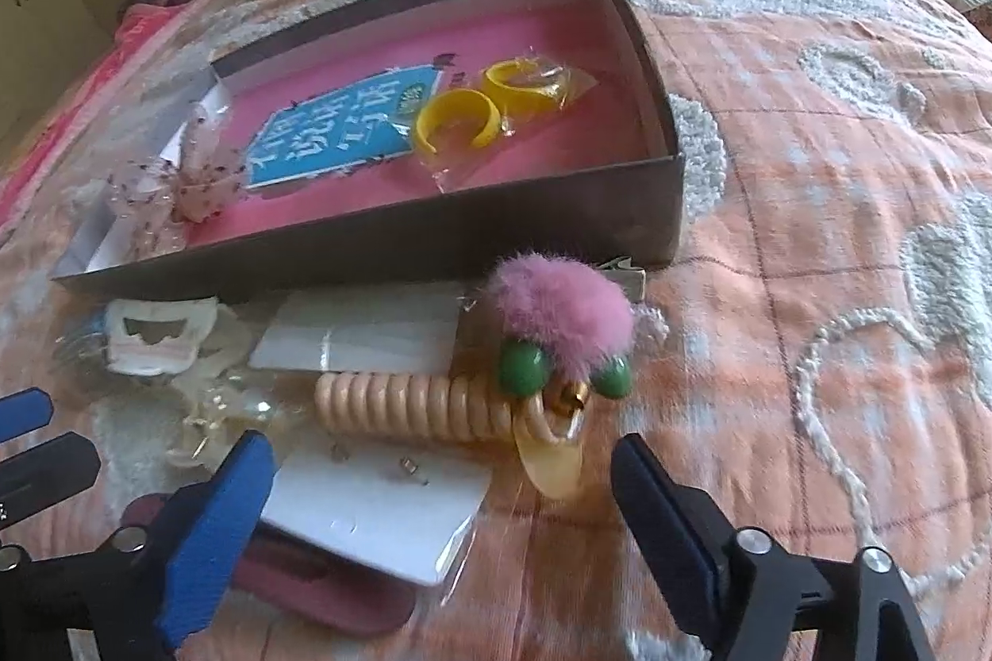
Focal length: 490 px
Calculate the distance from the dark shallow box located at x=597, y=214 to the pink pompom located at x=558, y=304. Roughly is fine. Roughly 4cm
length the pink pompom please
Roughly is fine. Roughly 4cm
